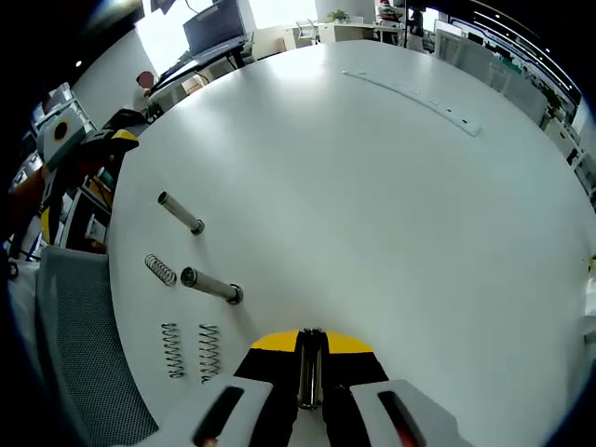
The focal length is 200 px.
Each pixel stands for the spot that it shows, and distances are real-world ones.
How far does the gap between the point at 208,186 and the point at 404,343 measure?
249 mm

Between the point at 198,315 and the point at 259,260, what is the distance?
75mm

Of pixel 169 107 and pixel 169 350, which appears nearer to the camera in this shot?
pixel 169 350

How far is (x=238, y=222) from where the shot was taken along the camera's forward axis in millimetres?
178

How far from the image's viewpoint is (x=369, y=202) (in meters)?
0.166

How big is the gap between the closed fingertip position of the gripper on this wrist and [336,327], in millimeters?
17

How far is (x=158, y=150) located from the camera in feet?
0.967

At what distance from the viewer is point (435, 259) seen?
0.445 ft

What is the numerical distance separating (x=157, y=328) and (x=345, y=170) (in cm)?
25.1

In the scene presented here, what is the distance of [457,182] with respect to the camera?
0.162m

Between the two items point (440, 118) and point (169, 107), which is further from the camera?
point (169, 107)

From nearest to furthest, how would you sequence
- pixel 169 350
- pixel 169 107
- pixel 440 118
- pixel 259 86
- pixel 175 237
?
pixel 169 350 < pixel 175 237 < pixel 440 118 < pixel 259 86 < pixel 169 107

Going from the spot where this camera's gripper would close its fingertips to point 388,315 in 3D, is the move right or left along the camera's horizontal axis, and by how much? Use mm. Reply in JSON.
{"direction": "right", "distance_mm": 54}

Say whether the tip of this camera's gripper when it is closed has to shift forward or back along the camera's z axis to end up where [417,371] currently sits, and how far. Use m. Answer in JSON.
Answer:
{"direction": "back", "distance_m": 0.022}

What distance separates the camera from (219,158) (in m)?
0.227

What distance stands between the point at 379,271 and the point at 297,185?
108 millimetres

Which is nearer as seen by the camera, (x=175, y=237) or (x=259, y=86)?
(x=175, y=237)

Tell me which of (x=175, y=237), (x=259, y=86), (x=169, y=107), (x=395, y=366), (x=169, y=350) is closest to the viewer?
(x=395, y=366)

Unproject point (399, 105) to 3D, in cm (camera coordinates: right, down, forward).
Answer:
(14.2, -20.6, 23.1)

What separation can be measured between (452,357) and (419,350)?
0.107ft

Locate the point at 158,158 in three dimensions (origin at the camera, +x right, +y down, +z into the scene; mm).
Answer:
(-283, -153, 276)

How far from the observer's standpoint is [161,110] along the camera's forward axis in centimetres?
124.1

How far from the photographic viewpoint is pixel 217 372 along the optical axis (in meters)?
0.122

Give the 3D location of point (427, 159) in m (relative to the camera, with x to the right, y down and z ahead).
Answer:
(0.135, -0.088, 0.179)

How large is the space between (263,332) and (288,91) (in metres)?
0.375

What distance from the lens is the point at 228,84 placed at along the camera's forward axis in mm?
391

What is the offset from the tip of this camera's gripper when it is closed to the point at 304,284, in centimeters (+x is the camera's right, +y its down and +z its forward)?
(-0.6, -2.7, 2.0)
